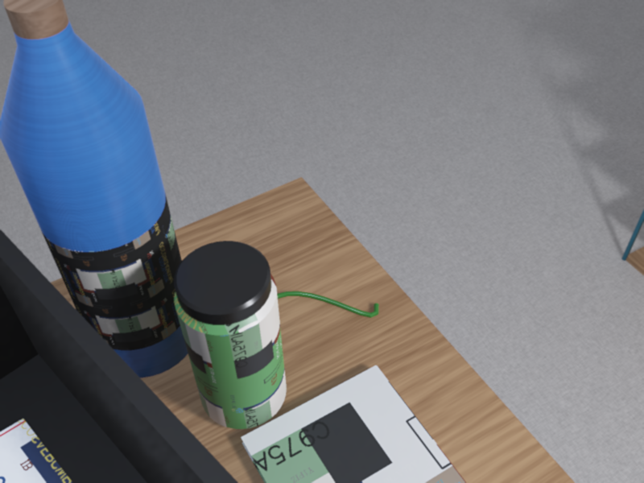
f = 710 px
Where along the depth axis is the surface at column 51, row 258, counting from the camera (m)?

1.9 m

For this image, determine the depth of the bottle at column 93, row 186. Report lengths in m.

0.4 m

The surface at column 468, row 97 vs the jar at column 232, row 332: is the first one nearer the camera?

no

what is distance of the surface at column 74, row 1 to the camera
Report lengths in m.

2.9 m

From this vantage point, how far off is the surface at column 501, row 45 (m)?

2.6 m

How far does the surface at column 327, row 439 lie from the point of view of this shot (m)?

0.5 m

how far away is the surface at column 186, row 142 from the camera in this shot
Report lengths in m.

2.2 m

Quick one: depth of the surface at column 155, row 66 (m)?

2.5 m

